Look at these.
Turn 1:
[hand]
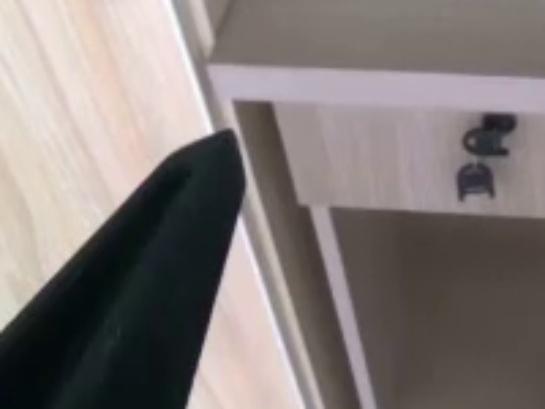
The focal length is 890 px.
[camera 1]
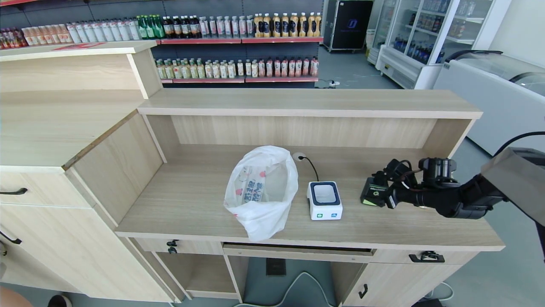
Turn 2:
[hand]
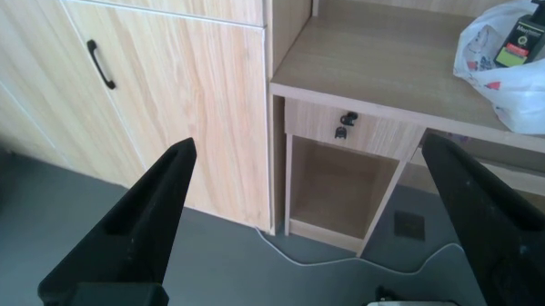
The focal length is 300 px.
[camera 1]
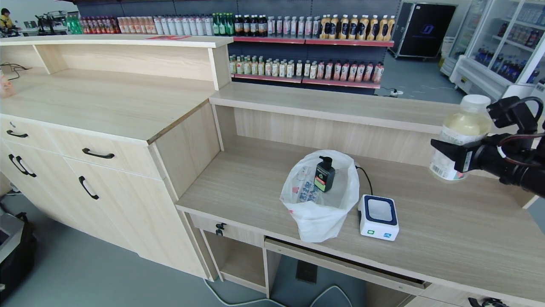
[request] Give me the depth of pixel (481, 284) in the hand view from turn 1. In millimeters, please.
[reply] Pixel (481, 284) in the hand view from turn 1 sits about 991 mm away.
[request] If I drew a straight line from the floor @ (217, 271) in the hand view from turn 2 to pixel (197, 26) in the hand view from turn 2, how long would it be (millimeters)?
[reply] approx 743 mm
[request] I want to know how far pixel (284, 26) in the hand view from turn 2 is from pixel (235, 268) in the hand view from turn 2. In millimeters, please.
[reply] ~744 mm
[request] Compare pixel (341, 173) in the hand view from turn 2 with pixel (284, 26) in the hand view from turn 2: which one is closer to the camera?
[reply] Pixel (284, 26) in the hand view from turn 2, by the look of it.
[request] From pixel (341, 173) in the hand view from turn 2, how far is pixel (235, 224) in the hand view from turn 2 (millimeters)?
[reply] The distance is about 420 mm.
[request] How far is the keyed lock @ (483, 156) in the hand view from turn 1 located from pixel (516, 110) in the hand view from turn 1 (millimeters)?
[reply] Estimated: 42 mm.
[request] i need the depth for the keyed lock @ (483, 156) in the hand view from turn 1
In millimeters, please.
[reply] Around 527 mm.
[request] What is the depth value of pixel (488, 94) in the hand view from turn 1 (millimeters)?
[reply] It's about 493 mm away.
